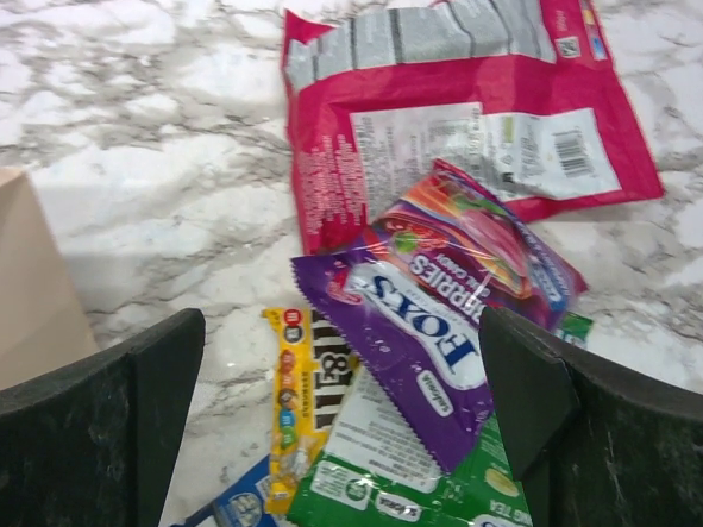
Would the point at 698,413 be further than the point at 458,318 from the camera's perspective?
No

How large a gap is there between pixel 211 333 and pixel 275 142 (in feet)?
0.493

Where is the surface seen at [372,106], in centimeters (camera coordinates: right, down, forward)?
(1.4, -10.2, 30.3)

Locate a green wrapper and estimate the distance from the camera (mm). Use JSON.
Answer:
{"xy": [396, 477], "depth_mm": 231}

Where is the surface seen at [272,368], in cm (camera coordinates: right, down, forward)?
(-5.1, 6.8, 30.7)

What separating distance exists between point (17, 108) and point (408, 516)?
41.5cm

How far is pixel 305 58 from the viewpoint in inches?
12.79

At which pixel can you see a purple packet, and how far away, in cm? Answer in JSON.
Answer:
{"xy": [438, 328], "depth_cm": 25.1}

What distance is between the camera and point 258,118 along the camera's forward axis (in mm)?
365

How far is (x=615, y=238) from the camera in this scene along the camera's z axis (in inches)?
12.74

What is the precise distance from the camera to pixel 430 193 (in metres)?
0.288

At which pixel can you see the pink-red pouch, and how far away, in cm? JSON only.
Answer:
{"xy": [456, 126], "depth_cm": 31.9}

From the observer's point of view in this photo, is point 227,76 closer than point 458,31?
No

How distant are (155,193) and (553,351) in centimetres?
32.0

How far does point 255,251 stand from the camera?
33.2 cm

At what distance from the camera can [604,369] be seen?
0.091 meters

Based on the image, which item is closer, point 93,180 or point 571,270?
point 571,270

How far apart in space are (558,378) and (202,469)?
0.851 ft

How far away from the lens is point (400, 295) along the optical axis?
0.855 feet

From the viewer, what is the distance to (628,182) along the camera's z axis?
302 millimetres

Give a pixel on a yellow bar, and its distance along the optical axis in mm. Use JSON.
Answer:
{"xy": [292, 406], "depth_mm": 269}
